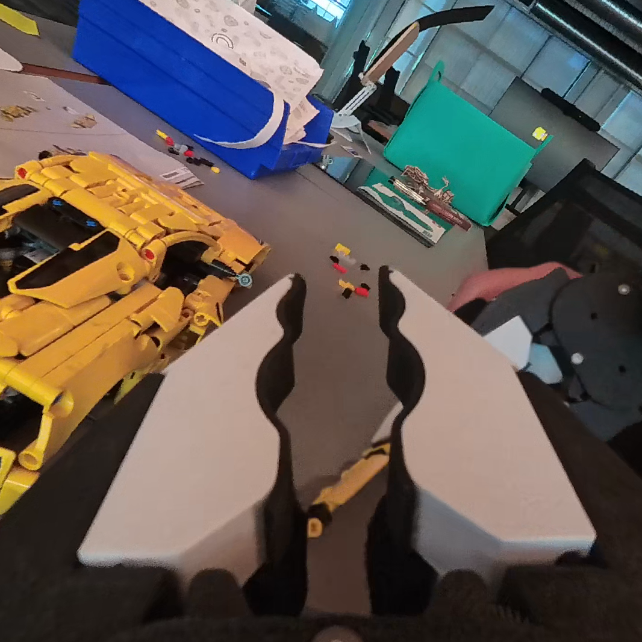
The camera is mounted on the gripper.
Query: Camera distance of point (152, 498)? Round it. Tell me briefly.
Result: From the viewpoint of this photo, point (152, 498) is 7 cm away.
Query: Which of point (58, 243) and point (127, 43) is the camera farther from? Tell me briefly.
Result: As for point (58, 243) and point (127, 43), the farther away is point (127, 43).
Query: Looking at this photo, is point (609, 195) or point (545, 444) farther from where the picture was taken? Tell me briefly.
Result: Comparing point (609, 195) with point (545, 444), the object at greater depth is point (609, 195).
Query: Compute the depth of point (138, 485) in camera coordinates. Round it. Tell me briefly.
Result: The estimated depth of point (138, 485) from the camera is 7 cm.
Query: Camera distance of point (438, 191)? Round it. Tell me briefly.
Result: The estimated depth of point (438, 191) from the camera is 137 cm.
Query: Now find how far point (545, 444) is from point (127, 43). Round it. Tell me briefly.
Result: Going straight from point (127, 43) to point (545, 444) covers 66 cm.
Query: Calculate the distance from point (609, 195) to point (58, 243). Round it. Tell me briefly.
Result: The straight-line distance between point (609, 195) and point (58, 243) is 147 cm.
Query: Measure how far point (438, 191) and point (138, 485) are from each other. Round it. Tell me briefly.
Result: A straight line from point (438, 191) to point (138, 485) would be 140 cm long.
